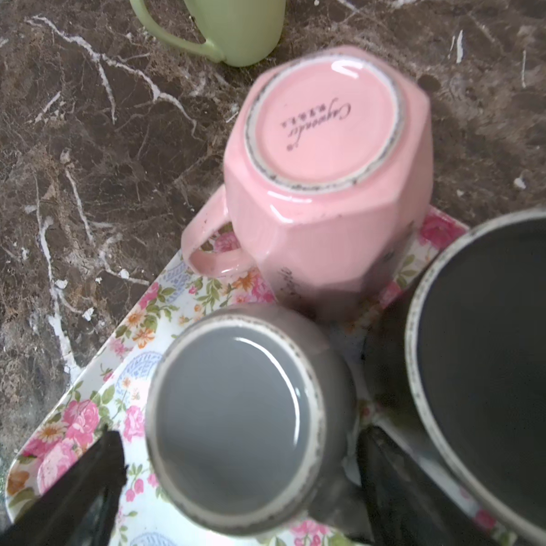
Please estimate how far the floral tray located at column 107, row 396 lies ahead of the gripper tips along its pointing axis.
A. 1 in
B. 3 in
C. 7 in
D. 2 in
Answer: B
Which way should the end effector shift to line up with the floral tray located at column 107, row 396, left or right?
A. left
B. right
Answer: A
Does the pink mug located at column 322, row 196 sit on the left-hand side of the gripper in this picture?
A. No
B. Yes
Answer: A
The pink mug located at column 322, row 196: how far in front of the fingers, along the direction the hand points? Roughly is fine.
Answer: 1 in
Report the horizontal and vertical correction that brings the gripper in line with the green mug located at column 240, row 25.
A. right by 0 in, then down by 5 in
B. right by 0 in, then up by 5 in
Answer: B
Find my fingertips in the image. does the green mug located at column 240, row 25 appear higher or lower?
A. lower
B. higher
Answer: B
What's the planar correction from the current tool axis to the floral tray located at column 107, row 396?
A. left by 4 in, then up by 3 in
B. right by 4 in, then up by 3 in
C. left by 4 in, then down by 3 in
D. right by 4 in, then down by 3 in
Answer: C
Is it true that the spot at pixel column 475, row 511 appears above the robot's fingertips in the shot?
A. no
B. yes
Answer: A
